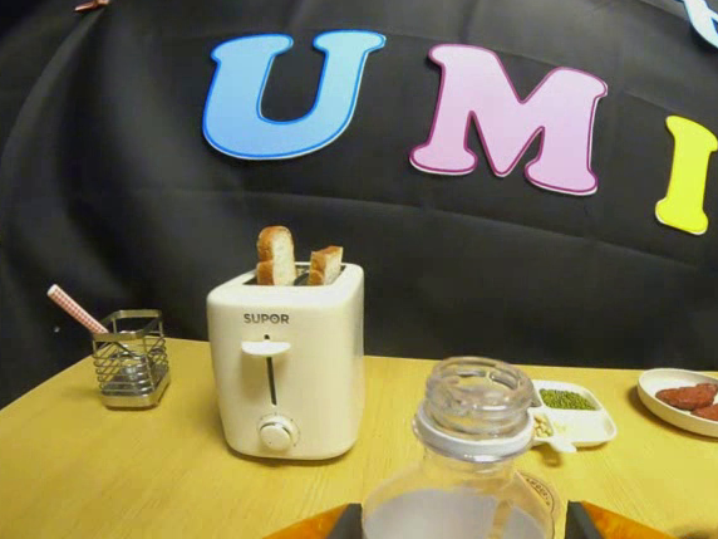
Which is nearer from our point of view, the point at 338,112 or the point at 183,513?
the point at 183,513

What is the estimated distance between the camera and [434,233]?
2.167ft

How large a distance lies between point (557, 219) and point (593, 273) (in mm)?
136

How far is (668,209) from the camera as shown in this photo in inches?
25.95

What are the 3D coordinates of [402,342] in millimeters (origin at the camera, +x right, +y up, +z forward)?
(71, -139, 676)

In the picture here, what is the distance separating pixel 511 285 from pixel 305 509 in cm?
54.5

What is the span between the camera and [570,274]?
0.666 m

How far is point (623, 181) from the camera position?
65.4cm

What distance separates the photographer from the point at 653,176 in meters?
0.653

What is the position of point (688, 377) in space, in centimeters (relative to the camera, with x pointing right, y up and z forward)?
(50.5, -17.6, 46.5)

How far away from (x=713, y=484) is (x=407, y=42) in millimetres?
854

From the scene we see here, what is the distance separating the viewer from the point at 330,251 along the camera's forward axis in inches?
16.44

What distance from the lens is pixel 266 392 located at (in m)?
0.301

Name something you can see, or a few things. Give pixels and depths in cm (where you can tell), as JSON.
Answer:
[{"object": "toaster", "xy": [285, 376], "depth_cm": 29.8}, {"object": "wire holder", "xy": [132, 358]}, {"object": "plate", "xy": [701, 401], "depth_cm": 38.5}, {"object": "small dish", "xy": [574, 413], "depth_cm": 37.9}, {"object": "table", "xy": [74, 491]}]

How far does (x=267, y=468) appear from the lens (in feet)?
0.992

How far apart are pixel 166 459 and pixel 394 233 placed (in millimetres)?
495

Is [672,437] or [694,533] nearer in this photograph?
[694,533]

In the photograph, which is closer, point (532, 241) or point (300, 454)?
point (300, 454)
